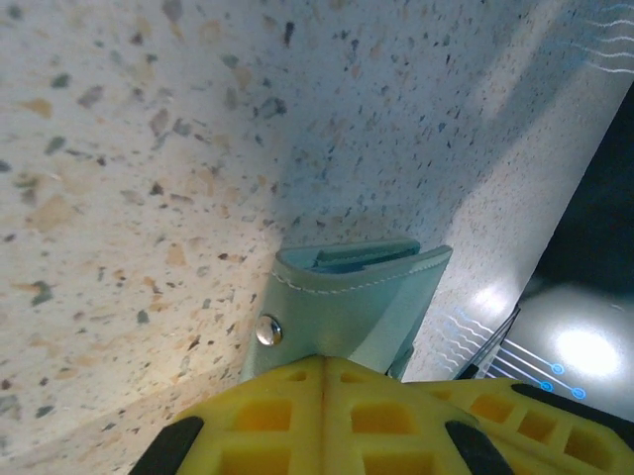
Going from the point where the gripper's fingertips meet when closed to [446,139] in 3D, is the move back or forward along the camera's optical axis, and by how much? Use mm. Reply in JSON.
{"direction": "forward", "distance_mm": 33}

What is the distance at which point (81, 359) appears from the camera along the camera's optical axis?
0.060 m

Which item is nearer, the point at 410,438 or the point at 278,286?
the point at 410,438

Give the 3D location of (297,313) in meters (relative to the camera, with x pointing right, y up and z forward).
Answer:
(-0.004, -0.016, 0.083)

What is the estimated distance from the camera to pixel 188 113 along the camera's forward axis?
55 mm

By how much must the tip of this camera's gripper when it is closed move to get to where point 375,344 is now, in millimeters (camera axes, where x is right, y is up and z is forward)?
(15, 4, 15)

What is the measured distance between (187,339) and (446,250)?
0.085m

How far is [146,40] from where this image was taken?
47 millimetres

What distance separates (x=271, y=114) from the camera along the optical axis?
0.067 metres

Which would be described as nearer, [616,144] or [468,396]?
[468,396]

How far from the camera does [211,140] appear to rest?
60 millimetres

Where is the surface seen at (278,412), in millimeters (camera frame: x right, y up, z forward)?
(-7, -33, 72)

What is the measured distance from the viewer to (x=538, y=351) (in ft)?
1.991

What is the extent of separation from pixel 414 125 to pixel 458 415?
0.074 meters

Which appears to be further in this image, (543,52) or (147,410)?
(543,52)

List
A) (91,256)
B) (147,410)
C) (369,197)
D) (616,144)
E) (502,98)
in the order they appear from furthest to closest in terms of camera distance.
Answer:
1. (616,144)
2. (502,98)
3. (369,197)
4. (147,410)
5. (91,256)

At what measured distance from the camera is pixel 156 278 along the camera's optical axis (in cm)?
6.4

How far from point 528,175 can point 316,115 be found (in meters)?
0.217

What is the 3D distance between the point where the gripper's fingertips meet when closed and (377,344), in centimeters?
2.3

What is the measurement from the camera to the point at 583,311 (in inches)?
22.11

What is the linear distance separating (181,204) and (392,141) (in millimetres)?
61

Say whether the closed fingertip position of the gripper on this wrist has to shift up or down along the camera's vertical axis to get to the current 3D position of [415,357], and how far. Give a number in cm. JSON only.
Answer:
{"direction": "down", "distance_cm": 3.7}

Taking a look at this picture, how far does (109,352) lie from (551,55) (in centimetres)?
20.4

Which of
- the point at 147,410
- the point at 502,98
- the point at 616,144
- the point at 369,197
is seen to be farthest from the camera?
the point at 616,144

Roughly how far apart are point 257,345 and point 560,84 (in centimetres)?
21.7

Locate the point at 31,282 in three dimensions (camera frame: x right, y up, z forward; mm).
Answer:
(-37, -6, 49)

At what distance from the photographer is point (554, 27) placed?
158mm
